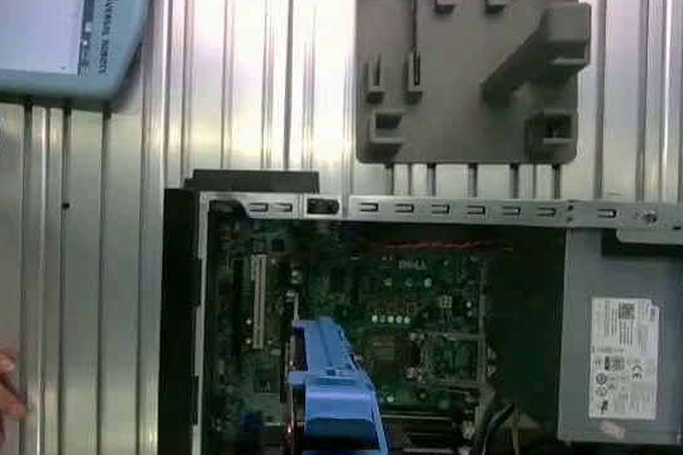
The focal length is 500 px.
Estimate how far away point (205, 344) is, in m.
0.336
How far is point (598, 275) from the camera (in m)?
0.323
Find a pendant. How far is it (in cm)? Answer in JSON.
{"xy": [22, 15], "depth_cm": 46.6}
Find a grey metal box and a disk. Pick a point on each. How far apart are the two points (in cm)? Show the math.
Grey metal box: at (625, 351), depth ≈ 32.2 cm
Disk: at (332, 415), depth ≈ 12.8 cm
Gap in the image plane ≈ 20.4 cm
Depth gap = 32.2 - 12.8 = 19.4 cm
Distance = √(gap in the image plane² + depth gap²) = √(20.4² + 19.4²) = 28.2 cm
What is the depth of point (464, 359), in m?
0.465
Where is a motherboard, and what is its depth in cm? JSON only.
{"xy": [402, 313], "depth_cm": 46.7}
